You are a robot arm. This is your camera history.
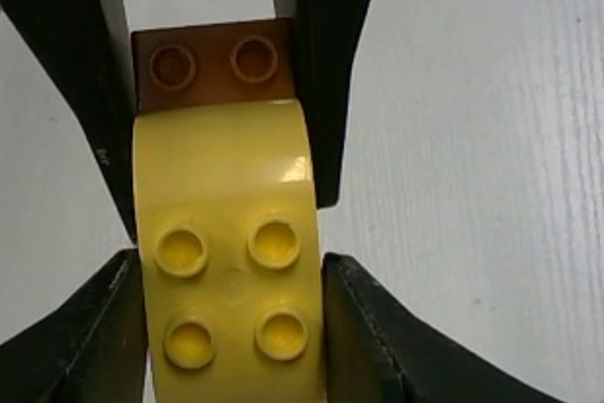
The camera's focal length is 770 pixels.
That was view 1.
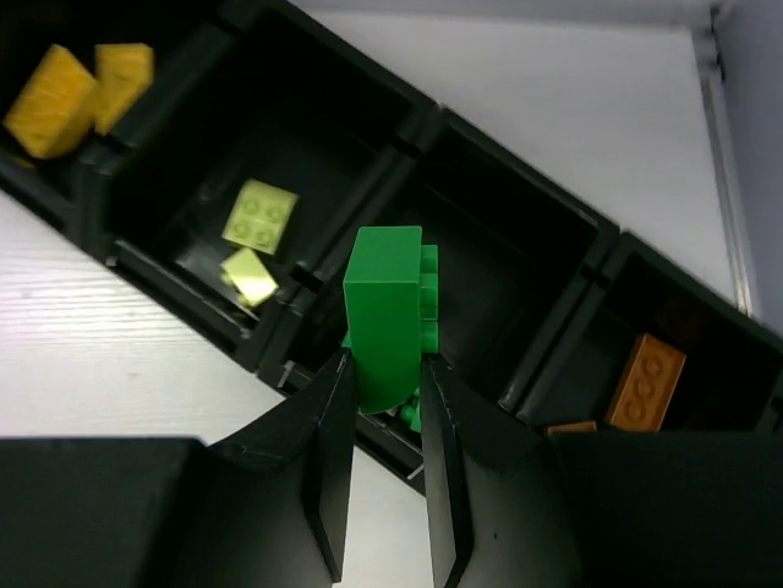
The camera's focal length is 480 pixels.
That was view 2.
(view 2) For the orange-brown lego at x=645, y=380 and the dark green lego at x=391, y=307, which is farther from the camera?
Looks like the orange-brown lego.
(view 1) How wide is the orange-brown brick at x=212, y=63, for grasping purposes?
It measures about 1.5 centimetres.
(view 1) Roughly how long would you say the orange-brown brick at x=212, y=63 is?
Best guess, 3.0 centimetres.
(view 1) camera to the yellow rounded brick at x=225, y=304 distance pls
13.4 centimetres, roughly.
